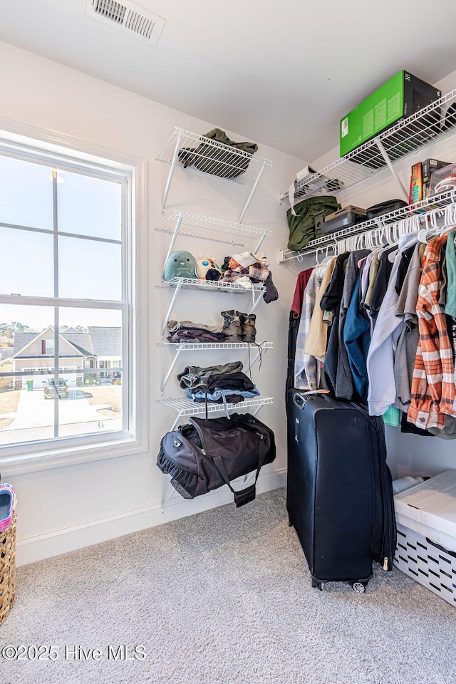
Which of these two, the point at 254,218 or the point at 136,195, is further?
the point at 254,218

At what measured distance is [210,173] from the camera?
6.70 feet

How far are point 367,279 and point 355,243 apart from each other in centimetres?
53

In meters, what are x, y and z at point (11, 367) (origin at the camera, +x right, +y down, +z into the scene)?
(-1.13, 0.13, 1.60)

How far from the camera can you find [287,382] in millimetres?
2213

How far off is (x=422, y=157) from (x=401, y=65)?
457 millimetres

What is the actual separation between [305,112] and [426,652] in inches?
105

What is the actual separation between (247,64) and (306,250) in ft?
3.62

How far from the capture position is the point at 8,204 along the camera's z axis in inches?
62.3

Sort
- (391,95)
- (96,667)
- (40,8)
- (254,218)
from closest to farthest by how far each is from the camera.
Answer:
(96,667) → (40,8) → (391,95) → (254,218)

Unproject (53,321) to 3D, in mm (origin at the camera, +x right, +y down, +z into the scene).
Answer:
(-956, -111, 1685)

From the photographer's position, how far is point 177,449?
157cm

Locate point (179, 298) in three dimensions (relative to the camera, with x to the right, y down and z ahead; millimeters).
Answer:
(-308, -276, 1935)

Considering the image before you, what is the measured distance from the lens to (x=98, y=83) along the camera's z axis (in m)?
1.68

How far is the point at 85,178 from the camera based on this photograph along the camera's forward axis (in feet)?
5.82

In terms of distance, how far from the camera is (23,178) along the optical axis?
63.8 inches

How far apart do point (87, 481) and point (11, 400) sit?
584 millimetres

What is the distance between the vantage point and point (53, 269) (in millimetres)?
1680

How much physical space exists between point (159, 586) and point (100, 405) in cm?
95

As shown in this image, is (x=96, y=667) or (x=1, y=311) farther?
(x=1, y=311)

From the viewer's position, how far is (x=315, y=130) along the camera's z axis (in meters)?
2.08

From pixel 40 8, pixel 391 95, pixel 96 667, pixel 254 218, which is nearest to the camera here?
pixel 96 667

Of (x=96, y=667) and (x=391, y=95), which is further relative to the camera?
(x=391, y=95)
